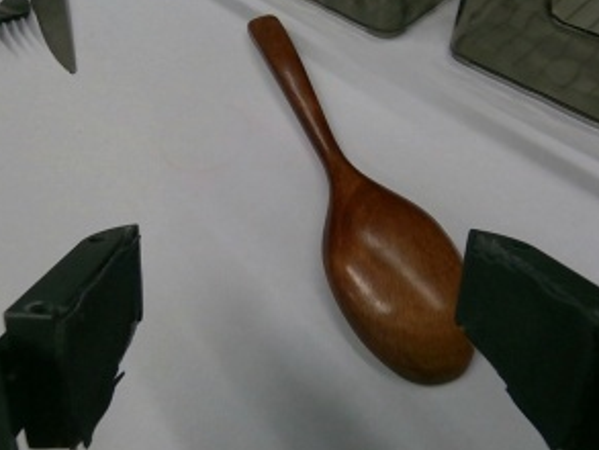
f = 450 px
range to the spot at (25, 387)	0.060 meters
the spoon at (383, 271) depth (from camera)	0.135 meters
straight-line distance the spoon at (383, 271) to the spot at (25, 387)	0.099 meters
